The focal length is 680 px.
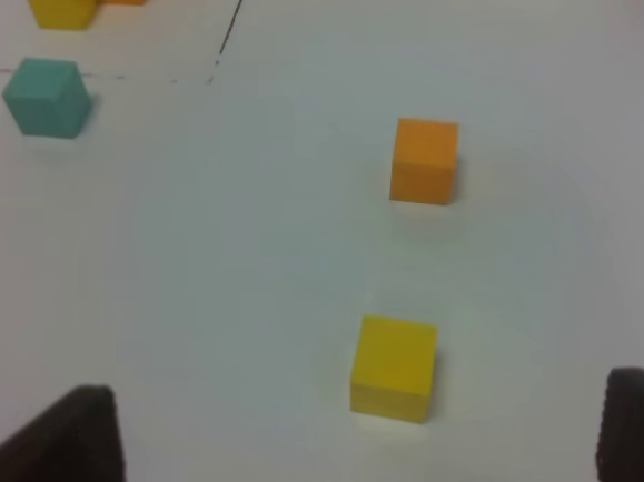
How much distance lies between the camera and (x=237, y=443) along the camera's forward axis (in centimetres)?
36.7

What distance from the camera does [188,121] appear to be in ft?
1.727

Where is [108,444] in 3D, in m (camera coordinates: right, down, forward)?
(-0.035, 0.034, 0.114)

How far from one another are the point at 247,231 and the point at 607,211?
247 millimetres

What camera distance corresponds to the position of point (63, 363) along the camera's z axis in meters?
0.399

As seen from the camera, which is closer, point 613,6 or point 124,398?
point 124,398

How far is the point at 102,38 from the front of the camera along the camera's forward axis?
590 mm

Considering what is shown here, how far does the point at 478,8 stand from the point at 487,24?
26 mm

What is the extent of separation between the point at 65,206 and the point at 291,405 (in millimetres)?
219

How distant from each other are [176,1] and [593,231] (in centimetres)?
41.6

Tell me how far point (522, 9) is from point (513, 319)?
33.4cm

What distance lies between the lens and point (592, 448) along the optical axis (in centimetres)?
36.0

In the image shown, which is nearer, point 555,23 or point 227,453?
point 227,453

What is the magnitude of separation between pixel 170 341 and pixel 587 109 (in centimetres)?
36.2

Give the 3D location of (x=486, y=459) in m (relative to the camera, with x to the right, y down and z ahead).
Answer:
(0.087, 0.115, 0.358)

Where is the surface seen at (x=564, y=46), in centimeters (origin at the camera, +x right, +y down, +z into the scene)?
(20.8, -16.7, 58.2)

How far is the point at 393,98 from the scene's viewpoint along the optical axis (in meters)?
0.542

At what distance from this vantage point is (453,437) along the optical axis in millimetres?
366

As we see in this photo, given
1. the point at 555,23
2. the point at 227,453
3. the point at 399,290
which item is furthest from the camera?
the point at 555,23

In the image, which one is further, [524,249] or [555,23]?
[555,23]

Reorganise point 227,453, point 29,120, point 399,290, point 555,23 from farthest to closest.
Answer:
1. point 555,23
2. point 29,120
3. point 399,290
4. point 227,453

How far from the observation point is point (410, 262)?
0.440 metres

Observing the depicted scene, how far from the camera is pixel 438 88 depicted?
549 mm
